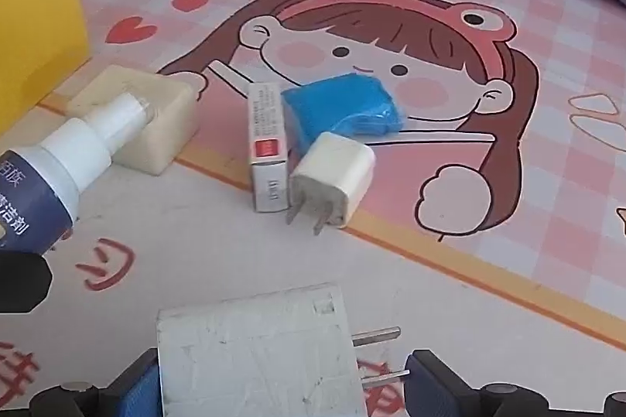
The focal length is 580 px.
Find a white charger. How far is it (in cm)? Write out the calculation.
Position in the image: (333, 175)
Edges: (296, 168), (361, 199)
Size in pixels = sqrt((361 - 296)^2 + (199 - 168)^2) = 72 px
Real size: about 2.9 cm
Distance = focal length * real size / size in pixels = 580 * 2.9 / 72 = 23.4 cm
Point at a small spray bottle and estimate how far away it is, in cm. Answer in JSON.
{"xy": [24, 203], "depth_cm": 16.3}
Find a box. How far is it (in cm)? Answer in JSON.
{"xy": [268, 147], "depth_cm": 23.7}
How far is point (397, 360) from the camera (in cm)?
20.9
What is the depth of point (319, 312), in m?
0.135
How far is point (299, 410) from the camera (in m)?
0.123
